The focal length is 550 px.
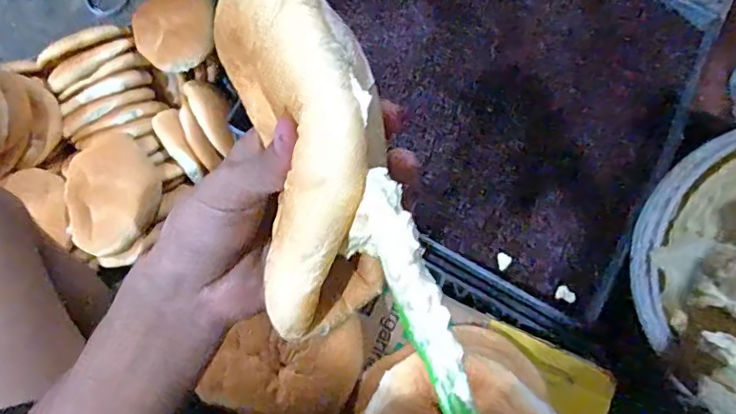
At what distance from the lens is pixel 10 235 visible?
461 mm

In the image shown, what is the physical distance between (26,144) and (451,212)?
26.40 inches

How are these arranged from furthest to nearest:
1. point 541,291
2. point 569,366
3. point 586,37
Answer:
point 586,37 > point 541,291 > point 569,366

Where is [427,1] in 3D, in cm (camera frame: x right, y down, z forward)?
(7.7, -27.4, 73.1)

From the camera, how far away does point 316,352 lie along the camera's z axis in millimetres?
499

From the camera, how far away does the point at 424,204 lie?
2.157 ft

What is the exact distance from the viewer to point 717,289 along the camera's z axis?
0.550m

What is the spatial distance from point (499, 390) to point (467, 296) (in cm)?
15.7

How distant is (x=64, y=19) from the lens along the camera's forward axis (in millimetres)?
1063

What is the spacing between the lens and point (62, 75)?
0.892 m

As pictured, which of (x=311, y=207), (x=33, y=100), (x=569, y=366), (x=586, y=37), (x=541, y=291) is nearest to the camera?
(x=311, y=207)

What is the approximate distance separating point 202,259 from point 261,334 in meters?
0.270

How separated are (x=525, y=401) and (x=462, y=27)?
457 mm

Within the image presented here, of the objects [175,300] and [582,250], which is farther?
[582,250]

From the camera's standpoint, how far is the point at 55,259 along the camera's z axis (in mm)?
516

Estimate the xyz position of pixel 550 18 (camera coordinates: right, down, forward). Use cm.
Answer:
(23.5, -24.8, 73.8)

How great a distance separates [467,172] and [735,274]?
26.9cm

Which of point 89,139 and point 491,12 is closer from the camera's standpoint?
point 491,12

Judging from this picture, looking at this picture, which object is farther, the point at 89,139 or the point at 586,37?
the point at 89,139

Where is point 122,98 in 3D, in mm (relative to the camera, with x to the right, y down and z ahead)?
(-418, -184, 888)

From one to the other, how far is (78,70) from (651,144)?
87.9 cm

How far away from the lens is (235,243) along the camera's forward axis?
0.752 ft

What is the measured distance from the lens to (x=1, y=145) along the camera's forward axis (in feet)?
2.524
